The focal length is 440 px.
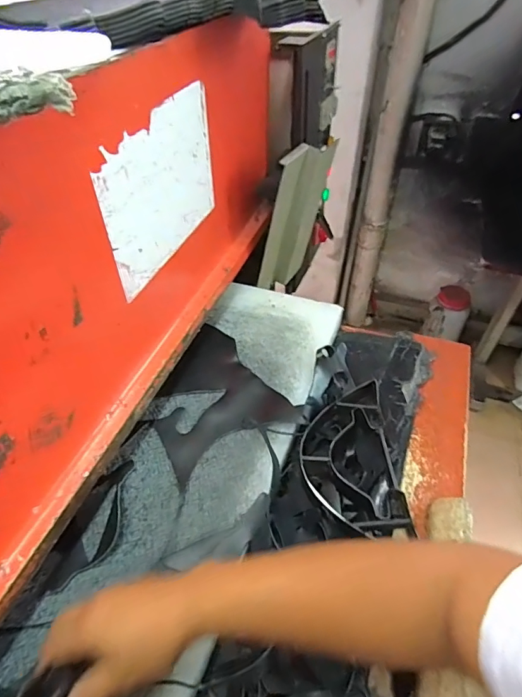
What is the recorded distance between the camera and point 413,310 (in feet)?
7.395

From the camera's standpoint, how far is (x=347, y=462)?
22.40 inches

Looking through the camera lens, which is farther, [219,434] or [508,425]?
[508,425]

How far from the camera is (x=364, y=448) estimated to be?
0.572 metres

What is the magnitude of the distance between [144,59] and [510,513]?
1856mm

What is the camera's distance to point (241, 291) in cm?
80.7

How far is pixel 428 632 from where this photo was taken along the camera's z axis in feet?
0.988

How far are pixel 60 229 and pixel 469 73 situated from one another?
1.663 meters

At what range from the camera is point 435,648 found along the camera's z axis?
299mm

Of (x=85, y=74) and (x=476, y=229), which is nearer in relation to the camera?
(x=85, y=74)

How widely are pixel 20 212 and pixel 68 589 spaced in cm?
36.4

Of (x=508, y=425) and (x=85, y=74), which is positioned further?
(x=508, y=425)

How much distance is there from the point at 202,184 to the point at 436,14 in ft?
4.422

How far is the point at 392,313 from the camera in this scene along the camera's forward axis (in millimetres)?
2300

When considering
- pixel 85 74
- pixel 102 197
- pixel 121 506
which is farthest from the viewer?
pixel 121 506

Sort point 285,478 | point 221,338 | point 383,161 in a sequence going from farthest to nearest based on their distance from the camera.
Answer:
1. point 383,161
2. point 221,338
3. point 285,478

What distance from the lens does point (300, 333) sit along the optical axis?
2.364 feet

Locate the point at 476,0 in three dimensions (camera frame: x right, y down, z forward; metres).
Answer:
(0.658, -1.060, 1.365)

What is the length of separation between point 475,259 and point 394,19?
39.30 inches

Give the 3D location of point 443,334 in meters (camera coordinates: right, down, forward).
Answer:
(0.866, -0.063, 2.092)

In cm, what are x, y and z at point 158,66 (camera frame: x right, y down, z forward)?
(-10.5, -28.9, 45.7)

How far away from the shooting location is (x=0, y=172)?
314mm

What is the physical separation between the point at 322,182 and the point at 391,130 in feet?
3.341
